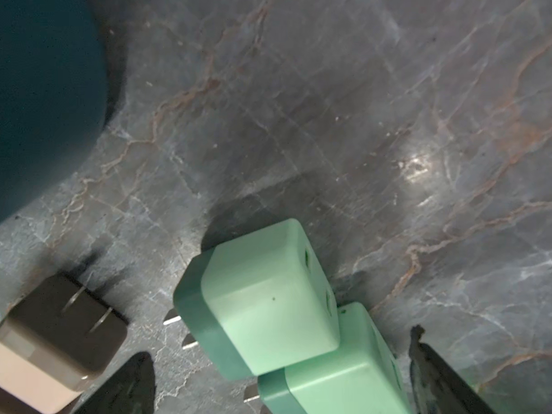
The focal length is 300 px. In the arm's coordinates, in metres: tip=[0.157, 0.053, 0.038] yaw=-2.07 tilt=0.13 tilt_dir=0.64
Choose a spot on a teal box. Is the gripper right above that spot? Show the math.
Teal box: pixel (335, 399)
Where the gripper would land: (283, 359)
Gap right in the image ~ 0.018 m
Gap up in the image ~ -0.016 m
Image right, in the arm's axes = (cos(yaw), sin(yaw)) = (cos(-2.07), sin(-2.07)) = (-0.479, -0.878)
Image up, in the arm's axes = (-sin(yaw), cos(yaw)) = (0.878, -0.479)
Move = gap right * image right + gap up * image up = 0.018 * (-0.479, -0.878) + (-0.016) * (0.878, -0.479) = (-0.023, -0.008) m
New position = tip + move = (0.157, 0.053) + (-0.023, -0.008) = (0.134, 0.045) m
Distance to move = sqrt((-0.023)**2 + (-0.008)**2) = 0.024 m
Lined up (within 0.02 m)? 0.024 >= 0.02, so no
